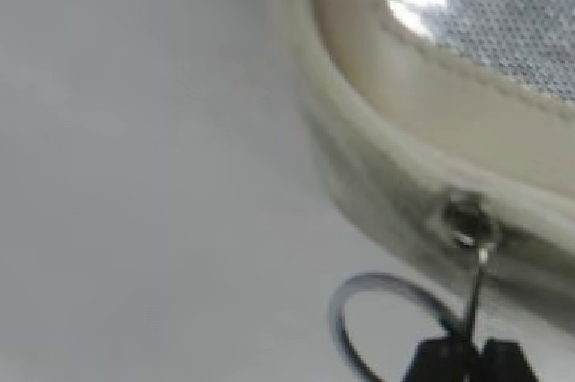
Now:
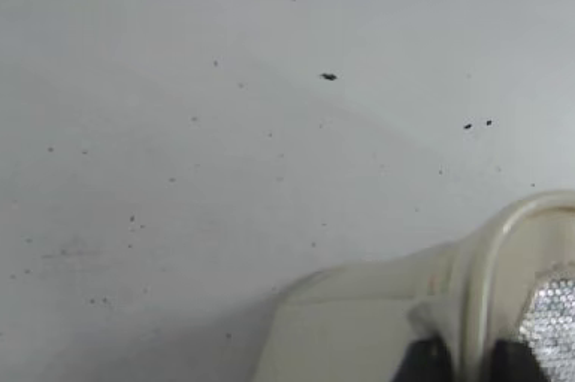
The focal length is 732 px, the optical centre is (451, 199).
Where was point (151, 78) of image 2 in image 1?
out of view
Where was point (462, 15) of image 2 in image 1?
out of view
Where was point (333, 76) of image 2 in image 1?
out of view
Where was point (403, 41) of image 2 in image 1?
out of view
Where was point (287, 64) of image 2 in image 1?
out of view
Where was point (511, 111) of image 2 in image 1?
out of view
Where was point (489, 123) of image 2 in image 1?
out of view
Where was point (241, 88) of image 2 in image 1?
out of view
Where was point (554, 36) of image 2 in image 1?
out of view
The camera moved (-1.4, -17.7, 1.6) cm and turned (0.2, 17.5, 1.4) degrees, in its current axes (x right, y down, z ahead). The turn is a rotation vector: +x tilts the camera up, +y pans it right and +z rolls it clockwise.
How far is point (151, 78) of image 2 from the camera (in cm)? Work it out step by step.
Same point in image 1: out of view, so can't triangulate
Depth by eye ≈ 23.4 cm
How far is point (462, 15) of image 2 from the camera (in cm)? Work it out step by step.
Same point in image 1: out of view, so can't triangulate
Depth by eye ≈ 28.2 cm
